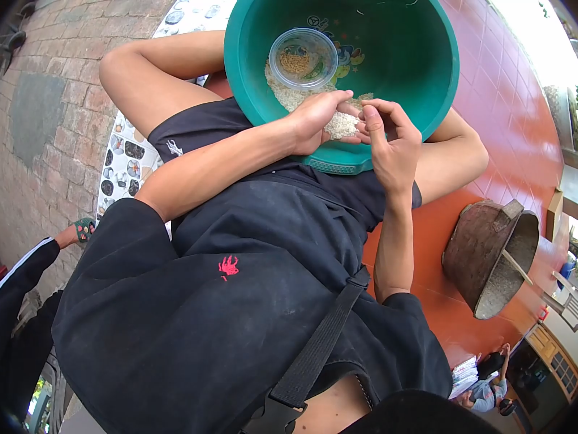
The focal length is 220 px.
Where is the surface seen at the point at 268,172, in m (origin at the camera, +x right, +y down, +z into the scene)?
(-0.029, -0.063, 0.311)

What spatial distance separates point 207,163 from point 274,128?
0.10 meters

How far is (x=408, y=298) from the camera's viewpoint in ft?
1.06

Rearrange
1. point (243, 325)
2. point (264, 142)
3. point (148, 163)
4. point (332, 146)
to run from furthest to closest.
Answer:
point (148, 163), point (332, 146), point (264, 142), point (243, 325)

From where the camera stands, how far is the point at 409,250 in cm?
33.2

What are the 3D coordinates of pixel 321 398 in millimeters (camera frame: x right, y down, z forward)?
(26, 145, 132)

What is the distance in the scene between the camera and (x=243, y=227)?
0.27 metres

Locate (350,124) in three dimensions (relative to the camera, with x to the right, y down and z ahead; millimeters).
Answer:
(96, -144, 314)

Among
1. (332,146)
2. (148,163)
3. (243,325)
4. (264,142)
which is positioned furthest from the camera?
(148,163)

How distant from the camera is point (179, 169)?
263 mm

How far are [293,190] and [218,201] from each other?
0.339 ft

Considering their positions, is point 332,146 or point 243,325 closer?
point 243,325

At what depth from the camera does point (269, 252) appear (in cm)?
26.2

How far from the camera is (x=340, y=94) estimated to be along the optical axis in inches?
10.51

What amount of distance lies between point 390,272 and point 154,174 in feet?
1.34

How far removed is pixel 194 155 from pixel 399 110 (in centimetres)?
26.5

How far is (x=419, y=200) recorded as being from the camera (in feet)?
1.24

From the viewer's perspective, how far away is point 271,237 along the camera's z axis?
272 mm

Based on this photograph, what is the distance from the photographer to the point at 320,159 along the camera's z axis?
1.070ft

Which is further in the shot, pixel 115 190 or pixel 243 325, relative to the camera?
pixel 115 190

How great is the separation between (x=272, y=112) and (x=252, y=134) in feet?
0.32

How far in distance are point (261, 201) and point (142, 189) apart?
6.92 inches
